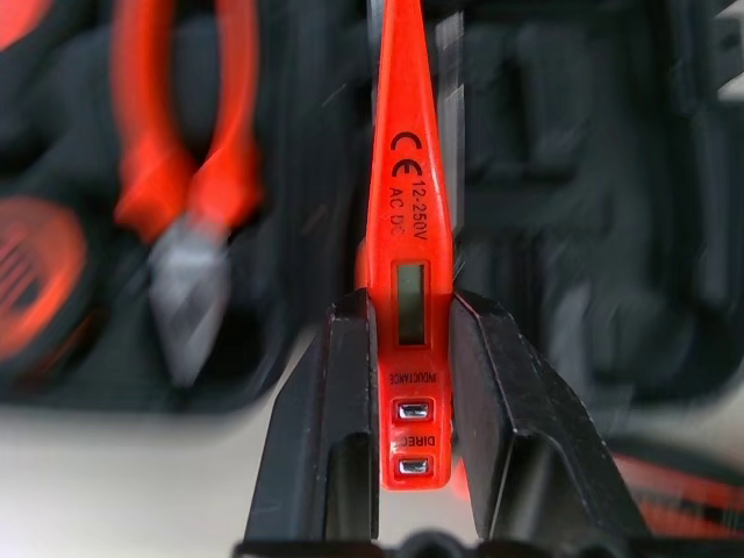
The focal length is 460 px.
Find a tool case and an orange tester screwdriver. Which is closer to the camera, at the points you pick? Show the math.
Tool case: pixel (602, 208), depth ≈ 15.7 cm
Orange tester screwdriver: pixel (409, 249), depth ≈ 9.0 cm
Depths: 9.0 < 15.7
Closer to the camera: orange tester screwdriver
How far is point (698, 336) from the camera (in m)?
0.15
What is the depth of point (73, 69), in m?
0.15
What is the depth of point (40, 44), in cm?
14.7
